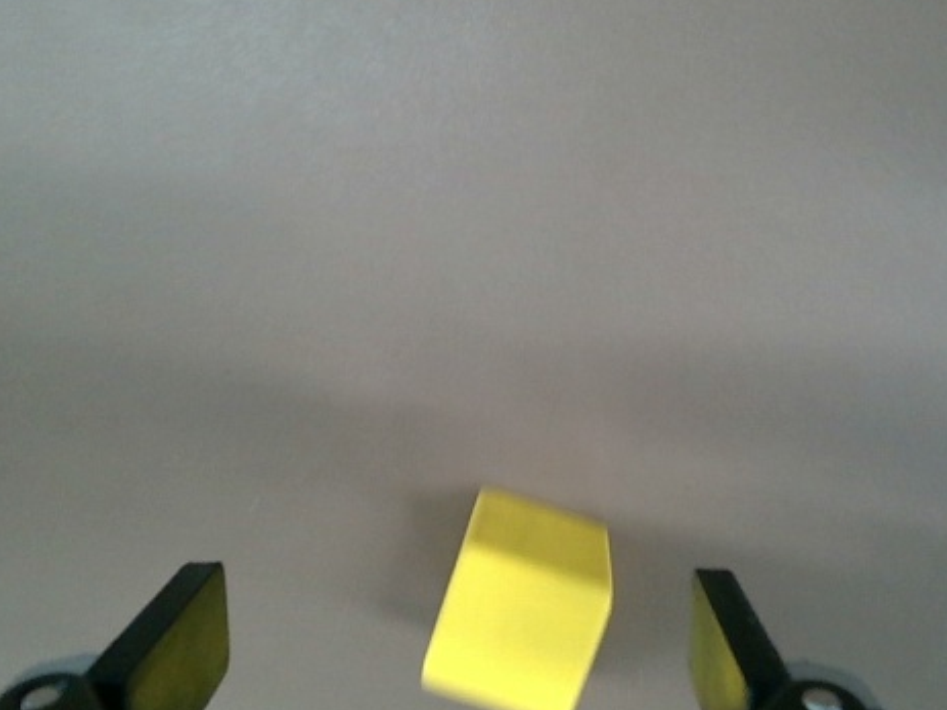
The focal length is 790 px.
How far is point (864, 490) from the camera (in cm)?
27.5
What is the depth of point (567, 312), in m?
0.276
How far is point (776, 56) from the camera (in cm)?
25.8
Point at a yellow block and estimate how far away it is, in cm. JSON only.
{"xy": [528, 598], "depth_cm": 24.4}
